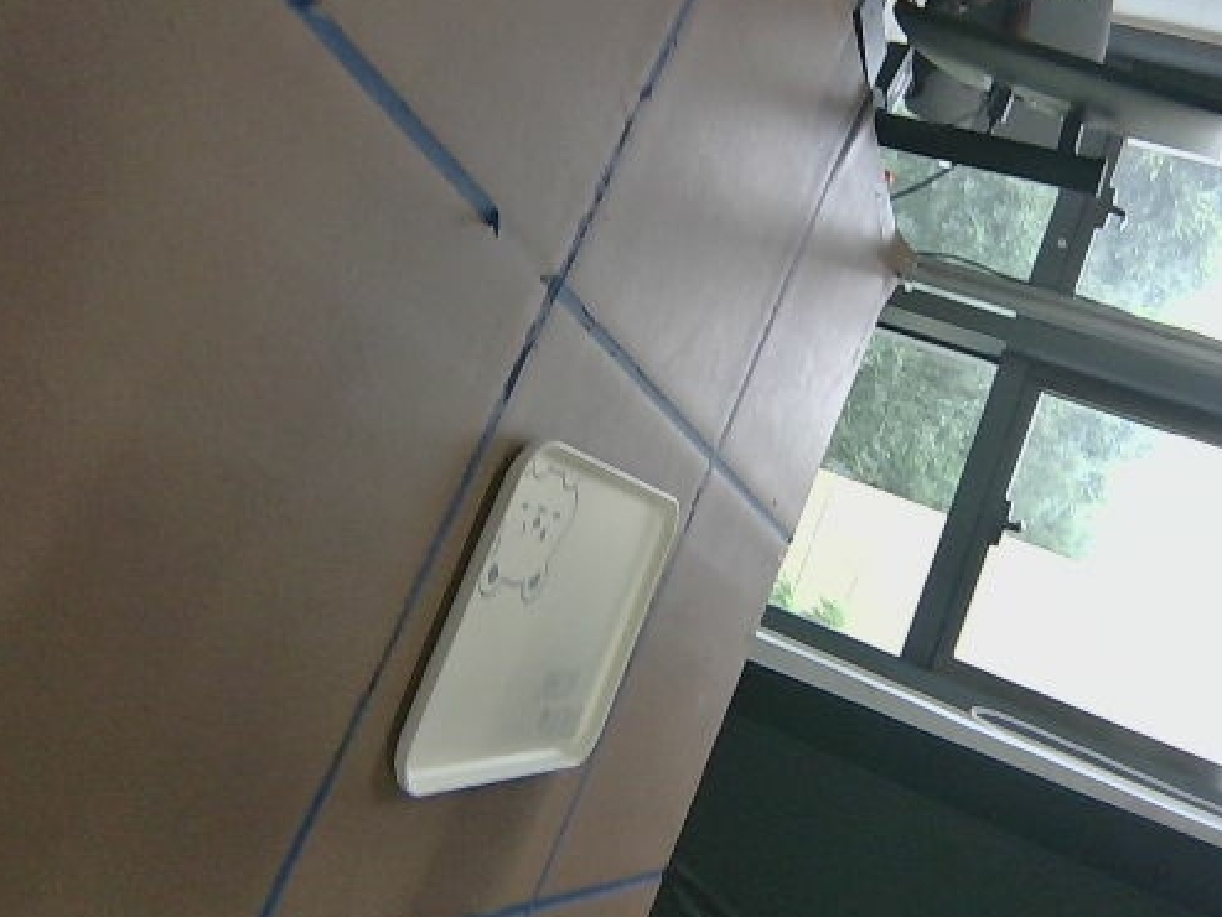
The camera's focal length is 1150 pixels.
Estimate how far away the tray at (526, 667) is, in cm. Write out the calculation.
Real size ≈ 23.0 cm
Edge pixels: (479, 784), (606, 467)
Size in the image = √((606 - 479)² + (784 - 467)²) = 341 px
Depth = focal length · real size / size in the image = 1150 · 23.0 / 341 = 77.6 cm
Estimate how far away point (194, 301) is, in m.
0.438
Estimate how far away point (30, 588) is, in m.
0.407
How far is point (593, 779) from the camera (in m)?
1.014
